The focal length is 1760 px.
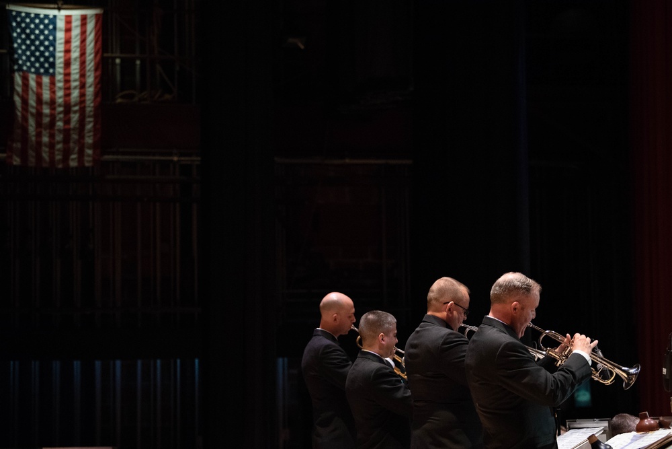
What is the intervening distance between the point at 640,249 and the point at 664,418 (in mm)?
9461

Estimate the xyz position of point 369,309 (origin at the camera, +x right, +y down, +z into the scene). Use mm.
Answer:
(389, 991, 20641)

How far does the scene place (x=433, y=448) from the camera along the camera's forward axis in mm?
8383

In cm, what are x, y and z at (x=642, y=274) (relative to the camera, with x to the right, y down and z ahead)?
(324, 53, 1866)

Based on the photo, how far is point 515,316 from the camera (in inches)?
290

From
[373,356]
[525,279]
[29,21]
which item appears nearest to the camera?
[525,279]

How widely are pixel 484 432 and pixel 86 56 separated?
10.6 m

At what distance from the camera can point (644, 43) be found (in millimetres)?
18281

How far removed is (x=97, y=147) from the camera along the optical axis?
17859 millimetres

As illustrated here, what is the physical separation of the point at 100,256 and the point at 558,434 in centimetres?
1150

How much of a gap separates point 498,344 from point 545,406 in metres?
0.40

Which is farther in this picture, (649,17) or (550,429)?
(649,17)

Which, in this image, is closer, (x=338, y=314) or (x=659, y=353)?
(x=338, y=314)

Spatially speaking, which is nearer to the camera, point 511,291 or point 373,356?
point 511,291

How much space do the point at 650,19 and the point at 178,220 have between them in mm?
6567

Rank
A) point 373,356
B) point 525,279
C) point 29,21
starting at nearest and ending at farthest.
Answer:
point 525,279
point 373,356
point 29,21

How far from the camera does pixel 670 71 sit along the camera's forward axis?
56.7 ft

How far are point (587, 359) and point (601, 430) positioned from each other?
8.18 ft

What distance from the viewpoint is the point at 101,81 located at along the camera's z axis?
20.5m

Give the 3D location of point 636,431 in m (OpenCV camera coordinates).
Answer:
(1.51, 1.04, 8.86)

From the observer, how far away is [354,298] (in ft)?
71.8

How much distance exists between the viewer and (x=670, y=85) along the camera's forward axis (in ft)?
56.7

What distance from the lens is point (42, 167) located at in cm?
2075
